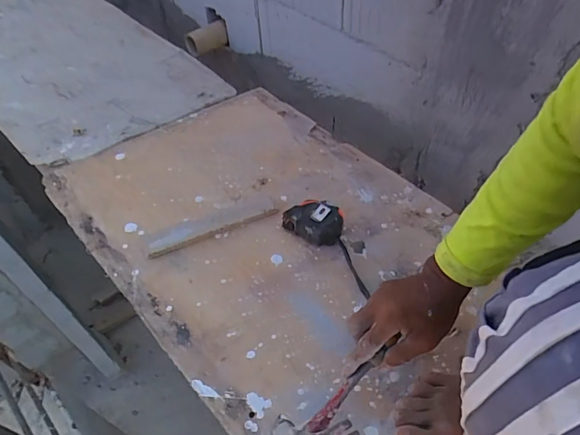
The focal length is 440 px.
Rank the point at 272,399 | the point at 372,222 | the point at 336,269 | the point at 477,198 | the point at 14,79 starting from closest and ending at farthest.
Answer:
the point at 477,198 → the point at 272,399 → the point at 336,269 → the point at 372,222 → the point at 14,79

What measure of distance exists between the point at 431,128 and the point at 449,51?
0.167m

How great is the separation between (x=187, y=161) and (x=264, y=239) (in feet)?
0.798

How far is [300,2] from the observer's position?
1027mm

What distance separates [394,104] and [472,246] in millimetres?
577

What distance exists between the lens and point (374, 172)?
31.92 inches

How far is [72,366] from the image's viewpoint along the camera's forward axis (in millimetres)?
2356

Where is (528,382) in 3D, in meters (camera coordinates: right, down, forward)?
(0.085, 0.059, 0.147)

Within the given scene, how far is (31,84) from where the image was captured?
1.049m

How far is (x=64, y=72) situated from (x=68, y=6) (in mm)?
445

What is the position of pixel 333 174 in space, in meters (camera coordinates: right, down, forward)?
(0.081, -0.076, 0.799)

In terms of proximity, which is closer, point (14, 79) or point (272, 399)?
point (272, 399)

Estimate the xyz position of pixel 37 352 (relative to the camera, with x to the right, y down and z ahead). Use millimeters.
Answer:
(-1287, 694, 2233)

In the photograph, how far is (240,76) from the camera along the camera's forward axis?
1.346 meters

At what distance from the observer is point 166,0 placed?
1604mm

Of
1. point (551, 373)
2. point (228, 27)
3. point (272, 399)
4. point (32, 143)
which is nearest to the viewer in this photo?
point (551, 373)

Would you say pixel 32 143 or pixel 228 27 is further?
pixel 228 27

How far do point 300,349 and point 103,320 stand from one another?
2.429 metres

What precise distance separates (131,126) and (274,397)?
2.132ft

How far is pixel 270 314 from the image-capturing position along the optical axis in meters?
0.593

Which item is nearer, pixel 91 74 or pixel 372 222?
pixel 372 222

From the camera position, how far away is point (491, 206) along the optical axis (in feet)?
1.326

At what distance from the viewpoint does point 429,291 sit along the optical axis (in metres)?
0.434
